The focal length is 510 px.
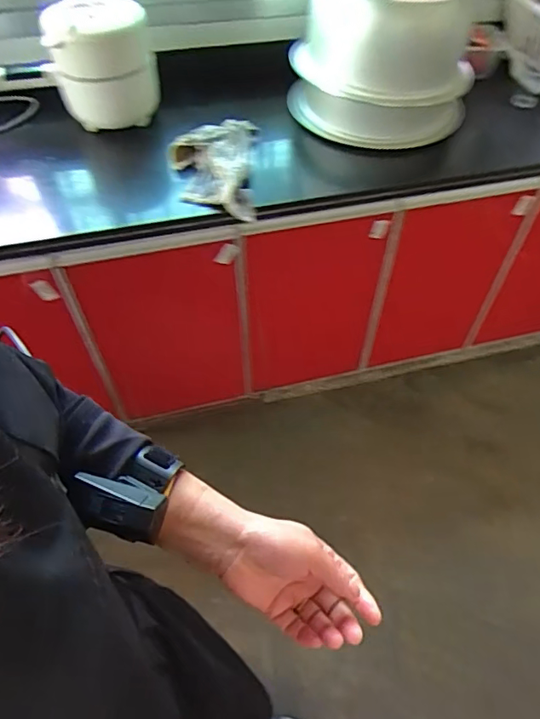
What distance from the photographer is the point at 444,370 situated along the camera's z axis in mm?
1630

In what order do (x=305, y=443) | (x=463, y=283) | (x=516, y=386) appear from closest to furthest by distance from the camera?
1. (x=463, y=283)
2. (x=305, y=443)
3. (x=516, y=386)

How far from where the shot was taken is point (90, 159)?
1.151 metres

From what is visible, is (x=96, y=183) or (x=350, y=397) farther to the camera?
(x=350, y=397)

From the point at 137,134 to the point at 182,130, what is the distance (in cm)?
15.3

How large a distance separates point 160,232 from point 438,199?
22.67 inches

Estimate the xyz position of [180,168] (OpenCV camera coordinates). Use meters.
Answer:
(-0.184, -0.396, 1.059)

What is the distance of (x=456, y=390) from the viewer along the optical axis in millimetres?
1577

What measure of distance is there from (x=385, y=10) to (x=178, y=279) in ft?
2.178

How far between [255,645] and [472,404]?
91.3cm

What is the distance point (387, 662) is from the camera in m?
1.177

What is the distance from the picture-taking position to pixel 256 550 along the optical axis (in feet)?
1.284

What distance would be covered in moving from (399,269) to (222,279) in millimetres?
445

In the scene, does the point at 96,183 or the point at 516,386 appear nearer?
the point at 96,183

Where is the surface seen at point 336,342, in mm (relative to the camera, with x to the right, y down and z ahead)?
(188, -48, 1423)

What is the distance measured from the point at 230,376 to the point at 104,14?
87.3 centimetres

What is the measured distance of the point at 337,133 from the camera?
3.673 feet

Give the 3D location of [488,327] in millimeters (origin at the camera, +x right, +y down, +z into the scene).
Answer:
(663, -99, 1531)

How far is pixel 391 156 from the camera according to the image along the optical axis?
1070 millimetres

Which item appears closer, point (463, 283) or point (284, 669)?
point (284, 669)

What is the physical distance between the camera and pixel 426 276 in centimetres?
129.1

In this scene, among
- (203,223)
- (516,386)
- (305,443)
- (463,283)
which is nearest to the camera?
(203,223)

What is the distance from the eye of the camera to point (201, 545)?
1.303 feet
